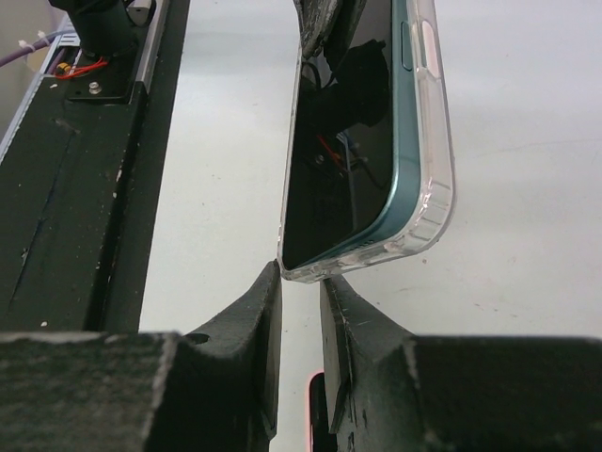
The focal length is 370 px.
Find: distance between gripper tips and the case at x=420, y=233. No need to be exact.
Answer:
7 centimeters
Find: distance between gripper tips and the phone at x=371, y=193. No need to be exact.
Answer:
7 centimeters
